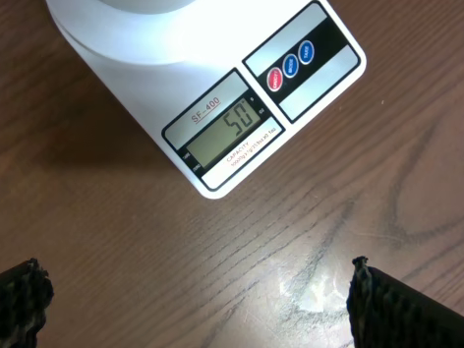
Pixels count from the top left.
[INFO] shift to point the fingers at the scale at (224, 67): Right by 1.6 cm, up by 4.1 cm
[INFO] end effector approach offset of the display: 13.8 cm
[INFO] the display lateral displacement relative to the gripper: Right by 2.0 cm
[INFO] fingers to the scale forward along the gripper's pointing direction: 15.2 cm
